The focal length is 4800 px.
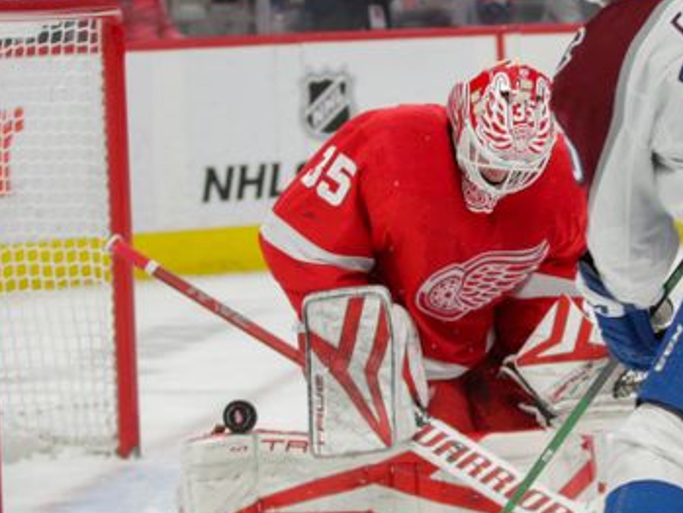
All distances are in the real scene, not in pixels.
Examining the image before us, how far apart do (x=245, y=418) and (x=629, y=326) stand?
73.0 inches

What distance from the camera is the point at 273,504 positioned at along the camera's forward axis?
7.70m

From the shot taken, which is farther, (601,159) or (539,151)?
(539,151)

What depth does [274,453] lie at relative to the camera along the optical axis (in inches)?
302

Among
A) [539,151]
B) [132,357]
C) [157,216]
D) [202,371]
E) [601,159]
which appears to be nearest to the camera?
[601,159]

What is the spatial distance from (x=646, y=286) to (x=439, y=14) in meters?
9.95

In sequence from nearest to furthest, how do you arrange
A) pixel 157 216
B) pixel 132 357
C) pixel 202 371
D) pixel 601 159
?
pixel 601 159 → pixel 132 357 → pixel 202 371 → pixel 157 216

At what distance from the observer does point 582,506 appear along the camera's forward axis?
24.4ft

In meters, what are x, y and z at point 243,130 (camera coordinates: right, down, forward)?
(-0.31, -0.39, 14.99)

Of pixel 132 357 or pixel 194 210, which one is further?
pixel 194 210

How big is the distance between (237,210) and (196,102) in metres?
0.40

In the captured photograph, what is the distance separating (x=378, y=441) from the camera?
7.45 meters

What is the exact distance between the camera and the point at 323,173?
7683mm

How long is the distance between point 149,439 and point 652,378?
4.51 m

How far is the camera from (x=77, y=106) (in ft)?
32.3

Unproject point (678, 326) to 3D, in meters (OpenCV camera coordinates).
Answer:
(0.38, 0.08, 5.47)

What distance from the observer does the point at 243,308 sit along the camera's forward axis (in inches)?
527

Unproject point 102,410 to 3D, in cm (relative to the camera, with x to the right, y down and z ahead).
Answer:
(-48, 31, 975)

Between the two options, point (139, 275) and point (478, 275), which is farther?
point (139, 275)

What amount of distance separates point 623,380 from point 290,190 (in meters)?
0.82

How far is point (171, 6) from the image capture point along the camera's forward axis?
49.1 ft

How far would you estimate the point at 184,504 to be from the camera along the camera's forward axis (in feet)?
25.1

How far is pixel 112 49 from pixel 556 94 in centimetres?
374
